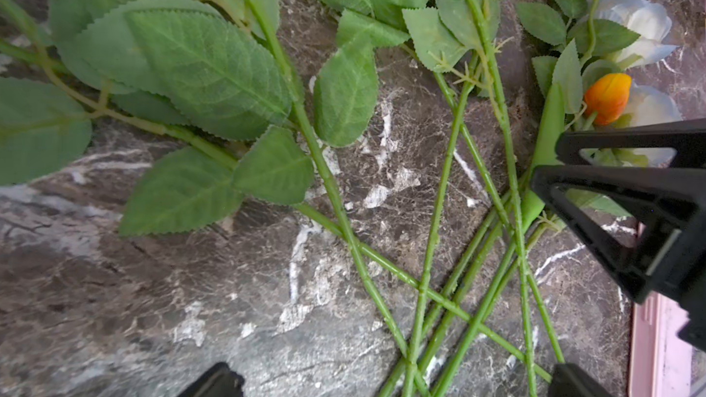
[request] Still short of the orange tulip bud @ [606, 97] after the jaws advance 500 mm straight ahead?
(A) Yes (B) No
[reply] B
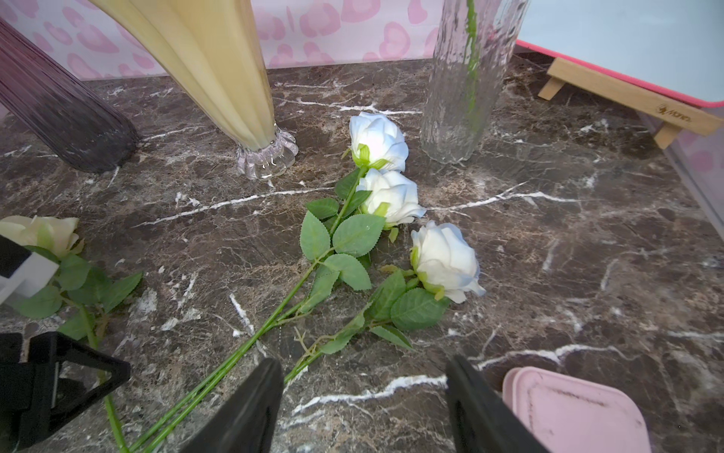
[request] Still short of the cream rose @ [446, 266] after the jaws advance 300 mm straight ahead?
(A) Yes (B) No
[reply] B
